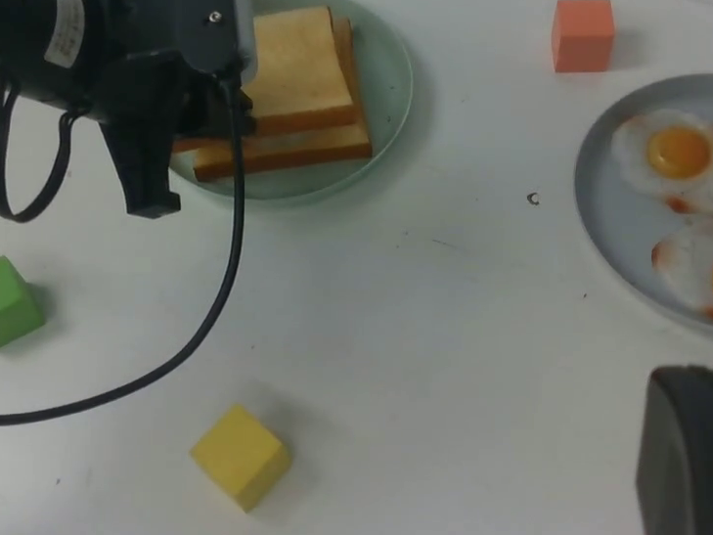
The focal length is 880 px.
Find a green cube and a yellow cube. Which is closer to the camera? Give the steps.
Green cube: at (1, 313), depth ≈ 50.9 cm
Yellow cube: at (241, 455), depth ≈ 45.3 cm
Compare the depths: 45.3 < 50.9
Answer: yellow cube
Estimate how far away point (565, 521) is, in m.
0.460
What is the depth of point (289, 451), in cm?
48.8
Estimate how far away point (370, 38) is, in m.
0.636
